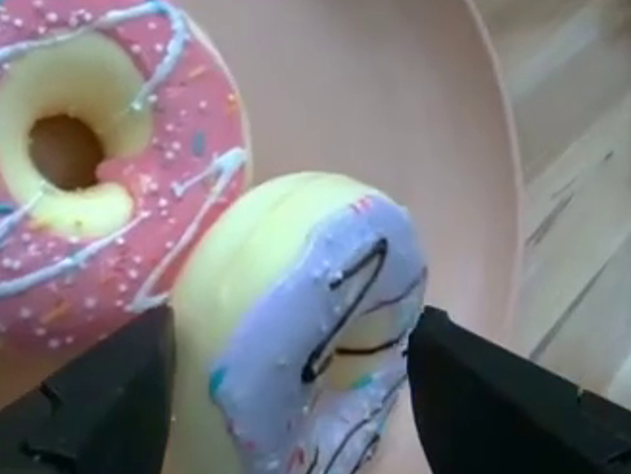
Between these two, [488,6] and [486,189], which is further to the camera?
[488,6]

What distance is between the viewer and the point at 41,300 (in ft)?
0.34

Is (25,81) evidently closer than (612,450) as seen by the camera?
No

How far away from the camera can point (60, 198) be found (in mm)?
110

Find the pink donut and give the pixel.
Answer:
[39,152]

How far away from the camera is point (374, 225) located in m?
0.12

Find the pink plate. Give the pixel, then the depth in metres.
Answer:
(451, 114), 0.205 metres

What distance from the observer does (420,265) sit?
137 millimetres

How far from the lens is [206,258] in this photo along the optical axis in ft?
0.37

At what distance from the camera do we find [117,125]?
11.7 cm

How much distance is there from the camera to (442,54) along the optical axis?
0.667ft

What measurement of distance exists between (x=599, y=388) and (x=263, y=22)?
0.21 metres

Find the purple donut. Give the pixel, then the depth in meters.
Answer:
[305, 373], 0.111 meters

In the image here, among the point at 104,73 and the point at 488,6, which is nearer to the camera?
the point at 104,73

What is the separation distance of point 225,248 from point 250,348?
0.064 ft

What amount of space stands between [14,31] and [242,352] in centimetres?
7.0

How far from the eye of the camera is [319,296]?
109 mm

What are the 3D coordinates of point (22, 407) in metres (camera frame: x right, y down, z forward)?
(-0.033, 0.019, 0.066)

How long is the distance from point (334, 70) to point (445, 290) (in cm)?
7.6

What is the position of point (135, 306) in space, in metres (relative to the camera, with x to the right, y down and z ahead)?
(-0.034, 0.013, 0.114)
